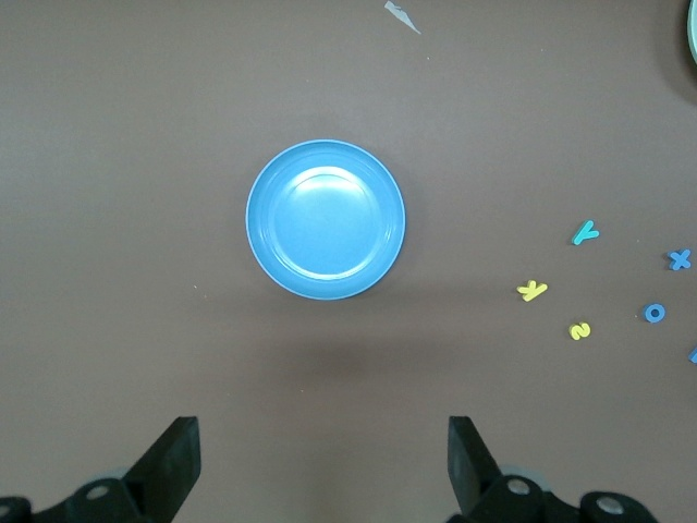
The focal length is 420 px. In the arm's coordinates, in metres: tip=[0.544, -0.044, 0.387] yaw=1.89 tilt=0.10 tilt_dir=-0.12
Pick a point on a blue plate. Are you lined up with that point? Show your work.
Blue plate: at (325, 206)
Spot straight below the gripper: (357, 260)
Gap right in the picture ~ -0.039 m
Gap up in the picture ~ 0.070 m
Picture right, in the arm's axes = (cos(yaw), sin(yaw)) = (cos(1.89), sin(1.89)) = (-0.314, 0.949)
Picture up, in the arm's axes = (-sin(yaw), cos(yaw)) = (-0.949, -0.314)
Move = gap right * picture right + gap up * picture up = -0.039 * (-0.314, 0.949) + 0.070 * (-0.949, -0.314) = (-0.054, -0.059) m
Goal = tip + move = (0.544, -0.044) + (-0.054, -0.059) = (0.490, -0.103) m
Distance to move = sqrt((-0.054)**2 + (-0.059)**2) = 0.080 m
Lined up (within 0.02 m)? 0.080 >= 0.02, so no
